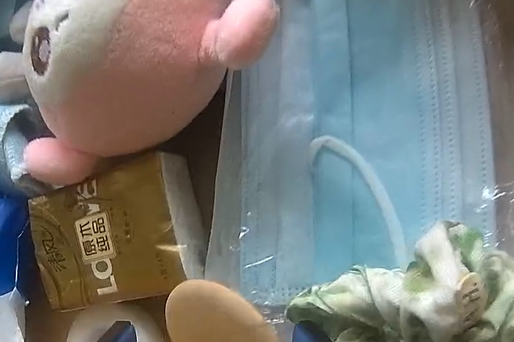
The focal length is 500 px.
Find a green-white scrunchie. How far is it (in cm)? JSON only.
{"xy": [438, 300], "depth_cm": 11.7}
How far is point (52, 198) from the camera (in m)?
0.201
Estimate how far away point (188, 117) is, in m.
0.176
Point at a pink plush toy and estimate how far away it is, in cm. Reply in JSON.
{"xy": [121, 49], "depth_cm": 15.0}
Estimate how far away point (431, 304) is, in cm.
11.8
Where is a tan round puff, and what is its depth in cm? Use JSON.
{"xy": [223, 339], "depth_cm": 16.8}
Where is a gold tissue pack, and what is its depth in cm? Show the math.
Position in the image: (114, 247)
Edges: (103, 172), (132, 300)
Size in the image = √((132 − 103)² + (300 − 172)²) = 131 px
Physical size ≈ 5.1 cm
Distance = focal length × physical size / size in the image = 500 × 5.1 / 131 = 19.5 cm
